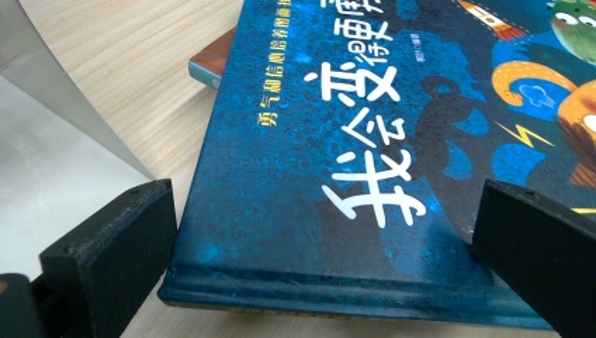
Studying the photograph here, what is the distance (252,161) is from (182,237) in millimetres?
31

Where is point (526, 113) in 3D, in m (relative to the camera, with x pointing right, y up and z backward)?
(0.092, 0.022, -0.121)

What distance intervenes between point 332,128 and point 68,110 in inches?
5.01

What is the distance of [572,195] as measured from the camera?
0.323 ft

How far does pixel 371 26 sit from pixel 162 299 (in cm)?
15.2

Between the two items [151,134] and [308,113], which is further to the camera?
[151,134]

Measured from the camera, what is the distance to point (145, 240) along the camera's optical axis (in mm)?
69

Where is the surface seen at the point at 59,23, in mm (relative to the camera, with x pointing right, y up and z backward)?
(-163, 100, -208)

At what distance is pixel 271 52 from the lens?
0.443 ft

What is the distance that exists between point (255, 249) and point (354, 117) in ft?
0.193

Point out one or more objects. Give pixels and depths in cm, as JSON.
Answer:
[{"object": "blue cover", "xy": [295, 141], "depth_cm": 10.2}]

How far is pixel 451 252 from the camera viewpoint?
3.32 inches

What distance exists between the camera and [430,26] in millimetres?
162

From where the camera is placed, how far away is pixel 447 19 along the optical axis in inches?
6.56

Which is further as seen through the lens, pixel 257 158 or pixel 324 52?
pixel 324 52

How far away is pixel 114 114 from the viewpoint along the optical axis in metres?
0.170

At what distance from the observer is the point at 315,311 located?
0.255 feet

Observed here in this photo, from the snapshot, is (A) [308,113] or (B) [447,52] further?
(B) [447,52]
